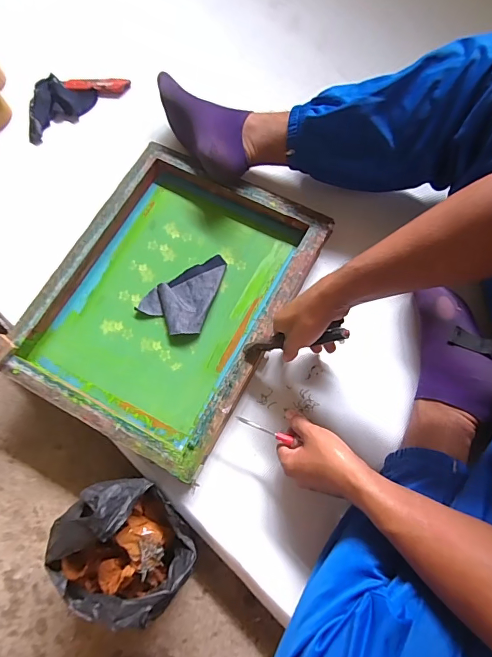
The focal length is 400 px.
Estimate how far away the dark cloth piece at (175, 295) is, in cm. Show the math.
Edge pixels: (136, 312), (227, 264)
Actual size ≈ 17.0 cm
Size in the image = √((227 - 136)² + (312 - 264)²) = 103 px
Depth = focal length × actual size / size in the image = 400 × 17.0 / 103 = 66.0 cm
